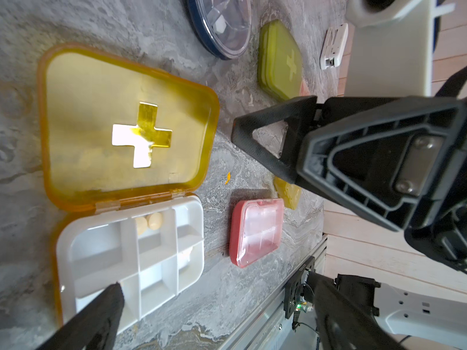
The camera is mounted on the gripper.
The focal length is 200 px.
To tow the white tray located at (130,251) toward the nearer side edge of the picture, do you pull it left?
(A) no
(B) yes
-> (B)
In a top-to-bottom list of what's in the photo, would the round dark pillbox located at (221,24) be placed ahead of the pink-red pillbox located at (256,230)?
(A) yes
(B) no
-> (A)
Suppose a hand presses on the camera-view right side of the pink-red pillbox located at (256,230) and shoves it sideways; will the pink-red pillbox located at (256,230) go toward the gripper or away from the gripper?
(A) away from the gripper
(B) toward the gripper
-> (B)
